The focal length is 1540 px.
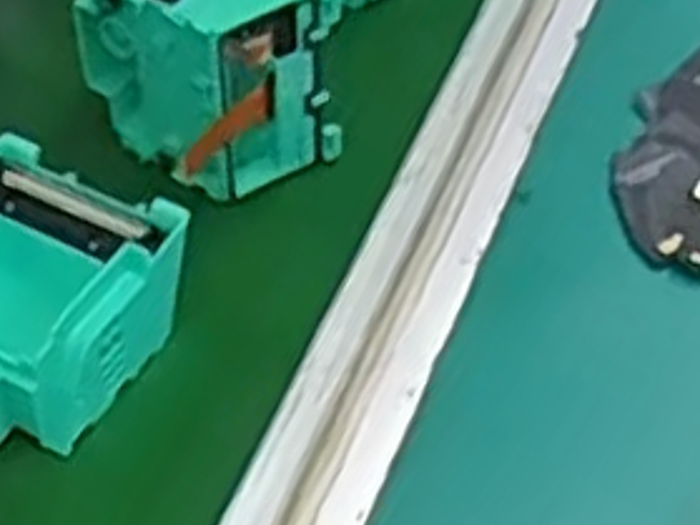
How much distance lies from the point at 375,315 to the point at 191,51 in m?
0.098

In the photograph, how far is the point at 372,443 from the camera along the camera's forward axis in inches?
17.38

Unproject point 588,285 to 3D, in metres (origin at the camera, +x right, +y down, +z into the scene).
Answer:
(0.072, 0.007, 0.480)

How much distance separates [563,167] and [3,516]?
0.693 feet

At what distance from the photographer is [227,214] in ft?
1.662

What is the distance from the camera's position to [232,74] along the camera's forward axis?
0.474m

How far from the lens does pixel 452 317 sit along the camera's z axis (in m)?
0.472

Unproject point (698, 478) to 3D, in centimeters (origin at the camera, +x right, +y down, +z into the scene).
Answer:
(9.6, 6.0, 43.8)

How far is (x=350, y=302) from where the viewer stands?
483 millimetres

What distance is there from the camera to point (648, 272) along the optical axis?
0.481m

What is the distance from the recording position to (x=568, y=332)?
1.537 feet

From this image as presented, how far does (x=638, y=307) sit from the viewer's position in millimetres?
474

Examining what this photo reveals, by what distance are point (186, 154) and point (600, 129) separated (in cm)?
13.6

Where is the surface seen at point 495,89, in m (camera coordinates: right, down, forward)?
(0.049, -0.059, 0.541)

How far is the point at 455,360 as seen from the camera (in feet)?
1.522
